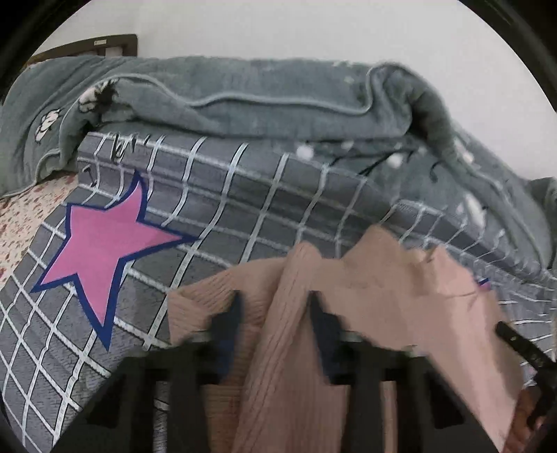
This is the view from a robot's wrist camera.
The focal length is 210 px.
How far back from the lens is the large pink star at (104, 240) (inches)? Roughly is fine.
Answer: Roughly 6 inches from the viewpoint.
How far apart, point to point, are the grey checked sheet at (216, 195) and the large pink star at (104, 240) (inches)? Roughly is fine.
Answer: The distance is about 5 inches.
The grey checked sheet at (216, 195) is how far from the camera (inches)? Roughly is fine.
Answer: About 8 inches.
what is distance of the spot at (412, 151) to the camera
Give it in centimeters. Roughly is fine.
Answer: That's 22 centimeters.
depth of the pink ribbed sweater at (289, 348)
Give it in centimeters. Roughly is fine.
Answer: Estimated at 10 centimeters.
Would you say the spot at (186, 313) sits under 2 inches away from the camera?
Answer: no
